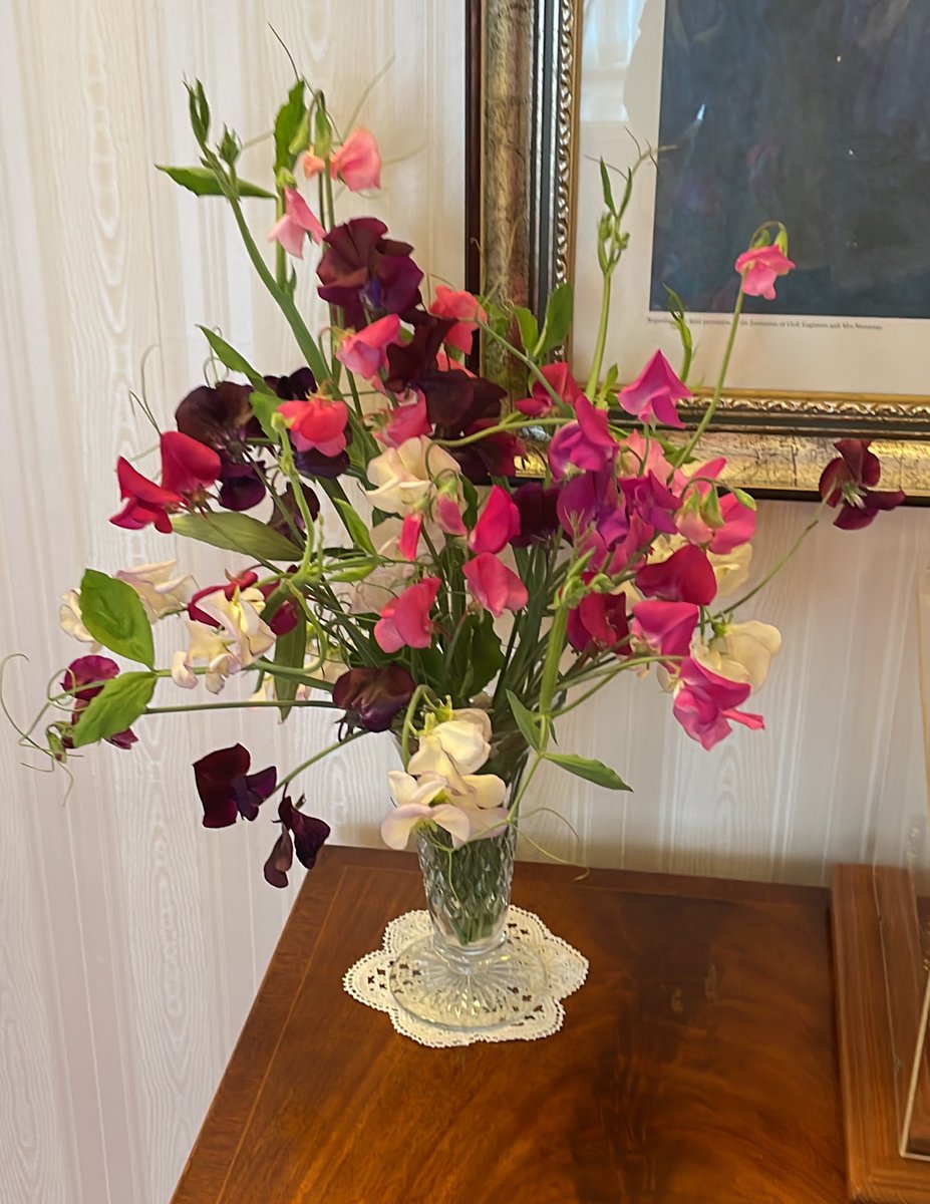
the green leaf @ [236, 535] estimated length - 6.8 cm
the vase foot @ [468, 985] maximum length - 9.0 cm
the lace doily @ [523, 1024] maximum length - 14.2 cm
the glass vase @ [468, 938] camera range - 106.5 cm
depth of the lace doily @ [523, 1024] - 106.8 cm
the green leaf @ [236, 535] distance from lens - 94.9 cm
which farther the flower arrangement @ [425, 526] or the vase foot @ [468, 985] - the vase foot
